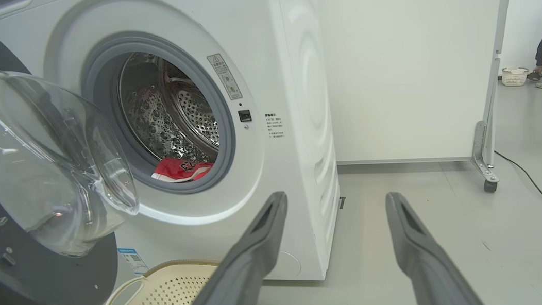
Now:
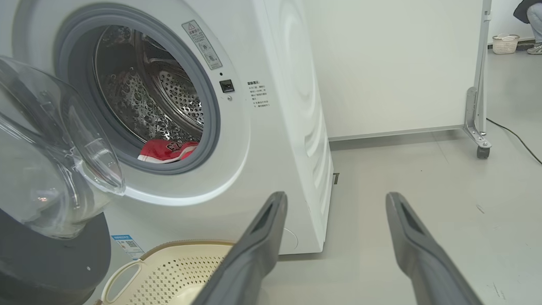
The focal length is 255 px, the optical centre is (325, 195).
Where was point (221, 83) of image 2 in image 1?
[240, 112]
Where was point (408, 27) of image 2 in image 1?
[420, 62]
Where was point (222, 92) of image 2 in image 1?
[239, 121]
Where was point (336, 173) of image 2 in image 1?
[342, 198]
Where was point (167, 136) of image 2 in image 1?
[180, 153]
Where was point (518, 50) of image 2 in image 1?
[527, 83]
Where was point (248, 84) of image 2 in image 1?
[265, 116]
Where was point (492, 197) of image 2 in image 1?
[498, 232]
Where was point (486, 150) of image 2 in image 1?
[494, 184]
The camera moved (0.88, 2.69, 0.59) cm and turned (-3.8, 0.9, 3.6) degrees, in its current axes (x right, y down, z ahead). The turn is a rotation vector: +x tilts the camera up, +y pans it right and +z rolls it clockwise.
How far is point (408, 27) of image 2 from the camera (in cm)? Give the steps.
Same point in image 1: (420, 62)
Lens distortion: small
Without the rotation = (420, 62) rotated by (3.8, -0.9, -3.6) degrees = (410, 35)
Shift in y = 35 - 27 = 8 px, too small to triangulate
Estimated depth ≈ 87.0 cm
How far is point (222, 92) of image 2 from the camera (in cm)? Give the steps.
Same point in image 1: (239, 121)
Lens distortion: small
Without the rotation = (239, 121) rotated by (3.8, -0.9, -3.6) degrees = (227, 108)
Shift in y = 108 - 92 = 16 px
Pixels from centre = 108 - 195 = -87 px
Depth = (focal length × move down - pixels from centre × move ahead) / shift = (255 × 2.69 - (-87) × 0.59) / 16 = (685.95 - (-51.33)) / 16 = 737.28 / 16 = 46.1 cm
